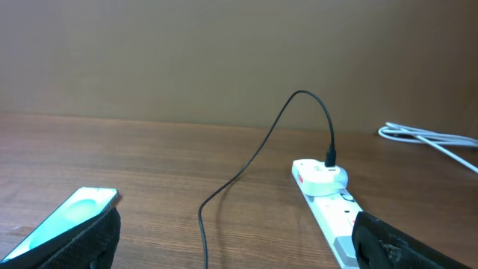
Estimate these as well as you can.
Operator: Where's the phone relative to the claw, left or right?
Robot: left
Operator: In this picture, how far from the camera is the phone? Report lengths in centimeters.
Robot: 35.9
